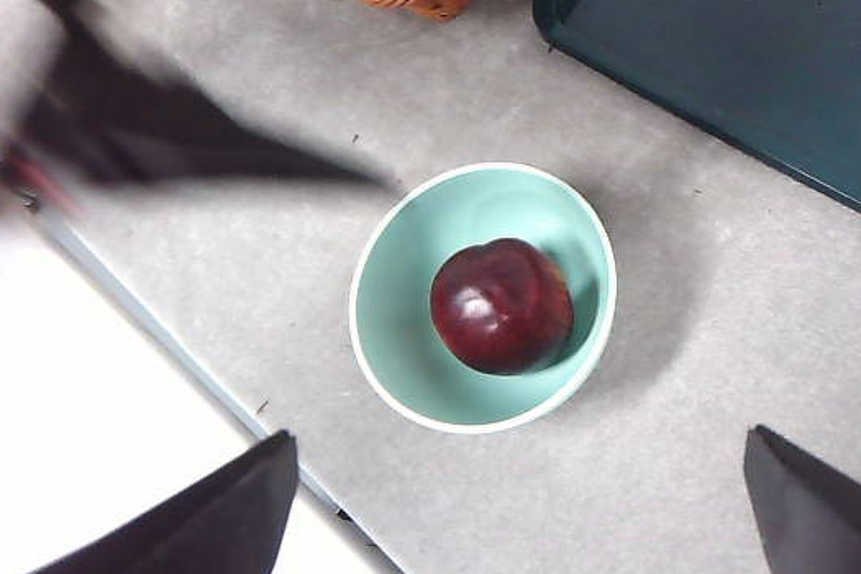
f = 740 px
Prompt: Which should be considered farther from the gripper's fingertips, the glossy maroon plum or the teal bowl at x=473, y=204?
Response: The teal bowl

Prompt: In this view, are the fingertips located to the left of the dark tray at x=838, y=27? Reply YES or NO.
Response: YES

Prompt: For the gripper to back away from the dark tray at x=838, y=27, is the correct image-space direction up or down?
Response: Down

